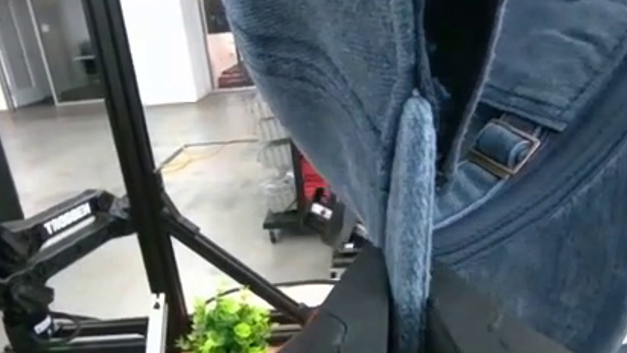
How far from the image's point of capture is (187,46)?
5818 millimetres

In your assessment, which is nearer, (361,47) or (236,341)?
(361,47)

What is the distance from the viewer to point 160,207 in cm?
70.2

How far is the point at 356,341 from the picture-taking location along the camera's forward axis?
2.49 inches

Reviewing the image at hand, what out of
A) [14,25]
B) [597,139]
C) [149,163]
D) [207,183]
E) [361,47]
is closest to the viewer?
[361,47]

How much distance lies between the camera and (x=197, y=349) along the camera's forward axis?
0.61 meters

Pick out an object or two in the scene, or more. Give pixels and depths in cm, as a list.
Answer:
- hat (411, 250): 8.2 cm

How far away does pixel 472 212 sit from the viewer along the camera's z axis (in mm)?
141

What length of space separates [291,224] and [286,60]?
2.98m

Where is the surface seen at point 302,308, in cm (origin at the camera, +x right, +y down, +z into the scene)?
(-1.7, 20.5, 75.8)

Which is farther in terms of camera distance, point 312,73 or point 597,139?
point 597,139

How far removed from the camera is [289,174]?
10.391 feet

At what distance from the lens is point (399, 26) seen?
8.5 centimetres

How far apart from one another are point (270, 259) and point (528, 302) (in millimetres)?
2684

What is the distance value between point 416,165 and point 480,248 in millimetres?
71

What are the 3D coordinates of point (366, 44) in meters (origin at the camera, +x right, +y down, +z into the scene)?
(0.010, -0.025, 0.093)

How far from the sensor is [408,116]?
0.09m

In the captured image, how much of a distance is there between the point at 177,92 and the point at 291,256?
12.466 ft
